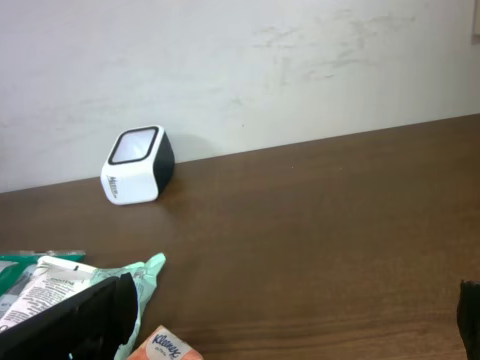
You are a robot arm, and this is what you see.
<question>The light green pouch seen at (144, 270) is how far from the camera in centimeters?</question>
<answer>Its depth is about 35.7 centimeters.</answer>
<question>For the packet seen at (2, 271), what's the left/right correction for the gripper in centimeters?</question>
<answer>For the packet seen at (2, 271): 33.6 centimeters to the left.</answer>
<question>Sideways, where's the light green pouch seen at (144, 270) compared to the fingertips in centimeters?</question>
<answer>Approximately 16.1 centimeters to the left.</answer>
